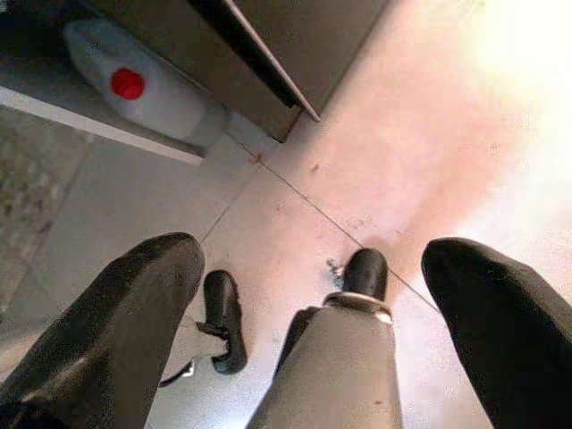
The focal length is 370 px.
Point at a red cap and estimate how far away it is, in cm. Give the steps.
Pixel: (128, 84)
Endpoints: (121, 97), (134, 71)
Size in the image = √((134 - 121)² + (97 - 71)²) = 29 px
Actual size ≈ 3.8 cm
Distance = focal length · actual size / size in the image = 370 · 3.8 / 29 = 48.5 cm
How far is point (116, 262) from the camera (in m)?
0.075
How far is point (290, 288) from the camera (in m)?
0.648
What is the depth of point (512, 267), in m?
0.074
